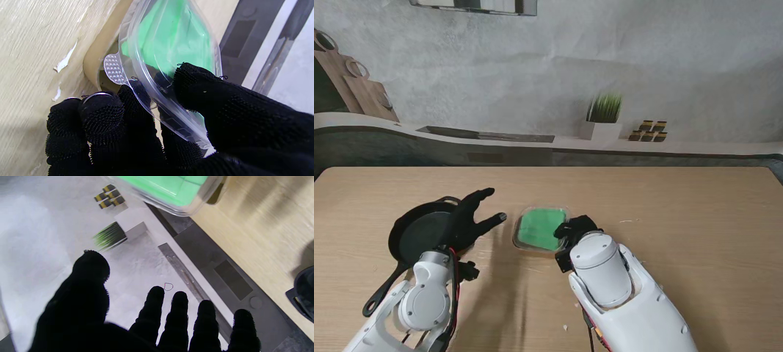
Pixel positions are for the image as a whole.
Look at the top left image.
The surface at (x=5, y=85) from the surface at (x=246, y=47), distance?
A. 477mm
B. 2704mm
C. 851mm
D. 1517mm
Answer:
A
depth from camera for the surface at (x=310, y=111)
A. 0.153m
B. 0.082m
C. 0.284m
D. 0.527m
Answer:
C
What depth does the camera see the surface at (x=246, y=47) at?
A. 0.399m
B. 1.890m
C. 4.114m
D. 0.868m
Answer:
A
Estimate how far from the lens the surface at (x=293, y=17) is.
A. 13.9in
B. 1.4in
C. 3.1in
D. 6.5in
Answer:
A
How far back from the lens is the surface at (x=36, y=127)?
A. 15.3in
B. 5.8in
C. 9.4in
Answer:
B
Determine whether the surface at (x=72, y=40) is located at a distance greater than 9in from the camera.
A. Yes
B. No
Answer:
B
